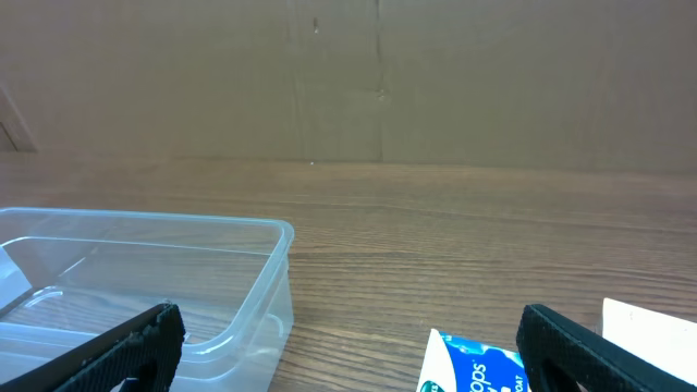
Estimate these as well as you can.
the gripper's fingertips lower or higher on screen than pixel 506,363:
Higher
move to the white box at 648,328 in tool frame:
21.9 cm to the right; 12.2 cm down; 12.0 cm forward
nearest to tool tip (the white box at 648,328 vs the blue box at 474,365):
The blue box
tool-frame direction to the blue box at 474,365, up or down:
Down
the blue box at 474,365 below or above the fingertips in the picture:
Below
